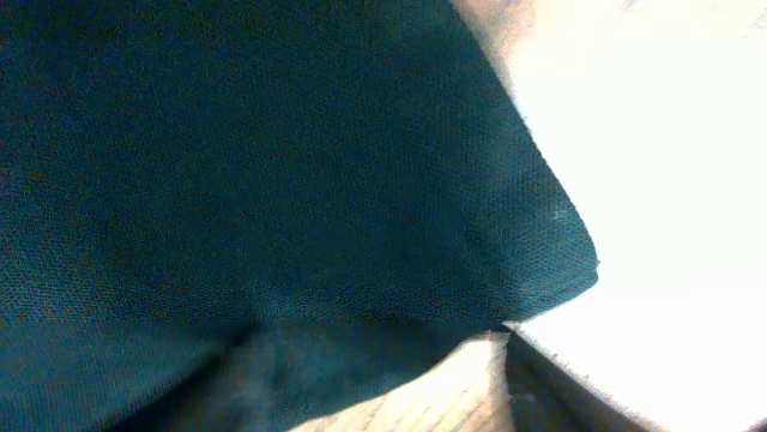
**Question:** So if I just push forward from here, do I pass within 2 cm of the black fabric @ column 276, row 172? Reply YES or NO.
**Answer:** NO.

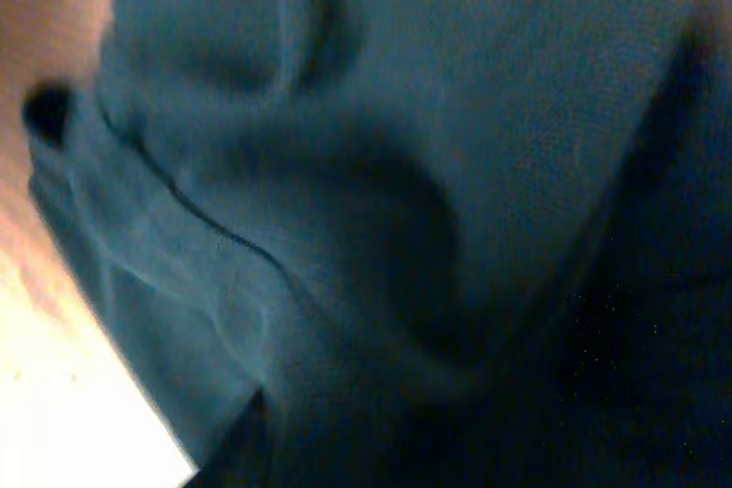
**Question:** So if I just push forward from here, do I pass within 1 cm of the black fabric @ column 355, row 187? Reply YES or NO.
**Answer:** NO.

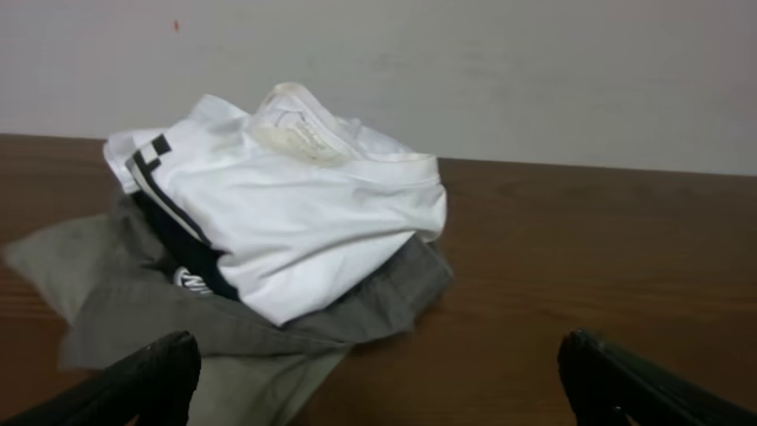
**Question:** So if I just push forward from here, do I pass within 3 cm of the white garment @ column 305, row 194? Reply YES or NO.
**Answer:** NO.

